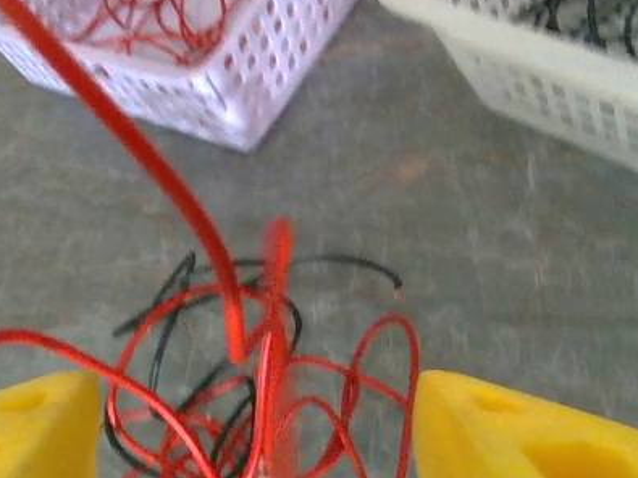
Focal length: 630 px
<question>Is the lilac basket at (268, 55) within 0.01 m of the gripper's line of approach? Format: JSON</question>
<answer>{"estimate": false}</answer>
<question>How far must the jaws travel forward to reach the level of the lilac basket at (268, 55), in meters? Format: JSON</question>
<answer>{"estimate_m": 0.289}</answer>
